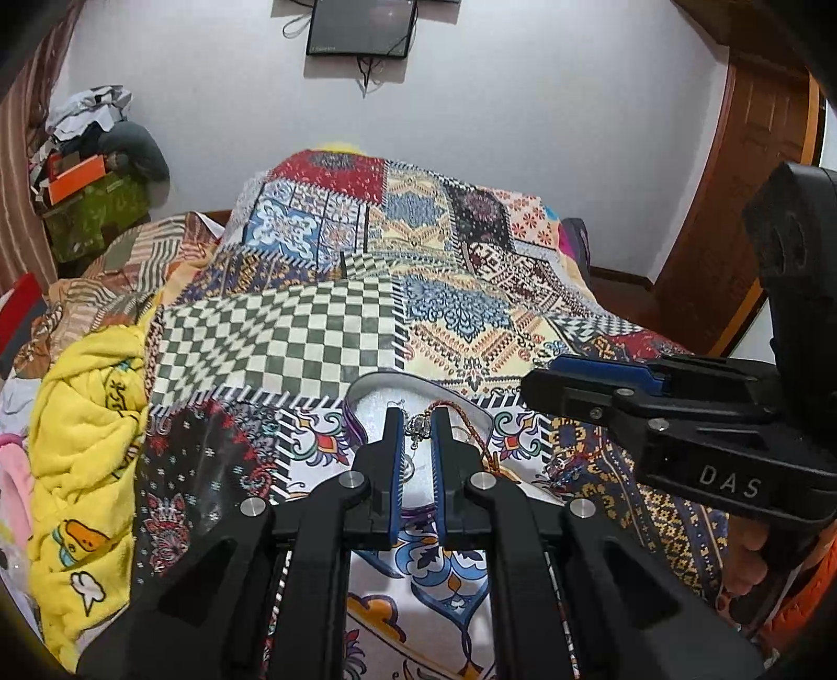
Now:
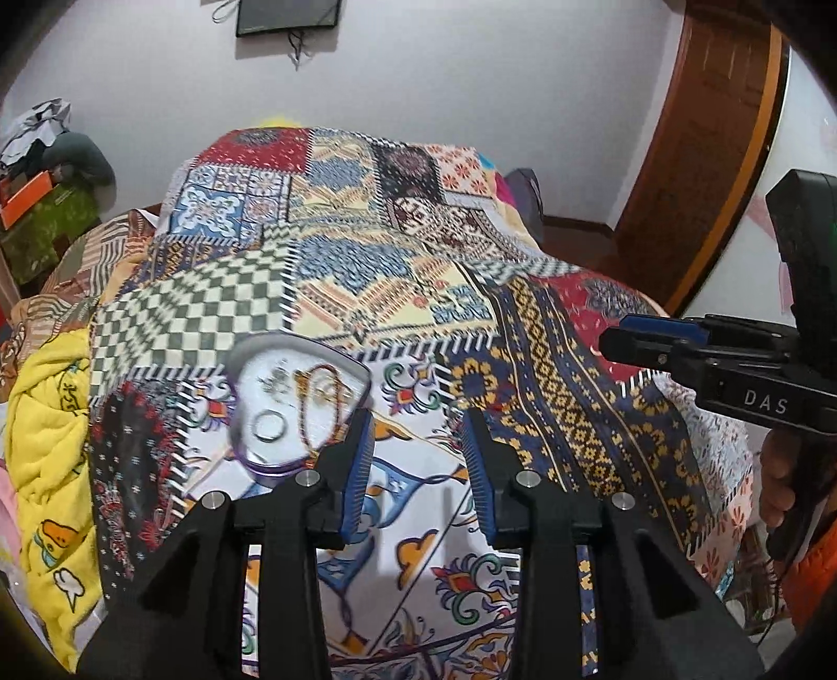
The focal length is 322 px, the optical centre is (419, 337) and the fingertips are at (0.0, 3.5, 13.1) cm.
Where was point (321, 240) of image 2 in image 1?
[422, 280]
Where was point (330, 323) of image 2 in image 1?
[444, 366]
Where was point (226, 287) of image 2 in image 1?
[331, 316]
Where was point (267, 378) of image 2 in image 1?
[382, 416]
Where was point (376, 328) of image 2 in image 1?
[489, 376]
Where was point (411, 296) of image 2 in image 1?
[516, 349]
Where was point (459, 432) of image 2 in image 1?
[557, 478]
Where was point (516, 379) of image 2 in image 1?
[599, 431]
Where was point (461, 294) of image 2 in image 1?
[556, 350]
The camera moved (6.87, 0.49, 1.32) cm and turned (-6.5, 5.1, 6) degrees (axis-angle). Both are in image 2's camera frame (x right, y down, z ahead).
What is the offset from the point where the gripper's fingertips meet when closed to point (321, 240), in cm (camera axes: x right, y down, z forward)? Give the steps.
Match in image 1: (422, 280)
Lens distortion: too large to triangulate
Depth ≈ 32.5 cm
Right of the camera ≈ -10.6 cm
Down from the camera ≈ -10.5 cm
Offset = (right, down, depth) - fingertips = (-10.6, -10.5, 32.5) - (0.0, 3.5, 13.1) = (-10.6, -14.0, 19.4) cm
If I closed now, would that point be between the fingertips? no
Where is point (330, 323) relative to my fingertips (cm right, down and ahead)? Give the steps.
Match in image 1: (444, 366)
Lens distortion: small
Without the rotation = (444, 366) rotated by (6.5, -5.1, -6) degrees = (416, 328)
Shift in x = 416 - 330 = 86 px
Pixels from centre = 416 - 419 = -3 px
Depth = (focal length * move right - pixels from centre * move ahead) / shift = (322 * 6.87 - (-3) * 1.32) / 86 = (2212.14 - (-3.96)) / 86 = 2216.1 / 86 = 25.8 cm
Right of the camera ≈ -7.3 cm
Down from the camera ≈ -1.2 cm
Offset = (right, down, depth) - fingertips = (-7.3, -1.2, 25.8) - (0.0, 3.5, 13.1) = (-7.3, -4.7, 12.7) cm
If I closed now, would that point be between the fingertips? no
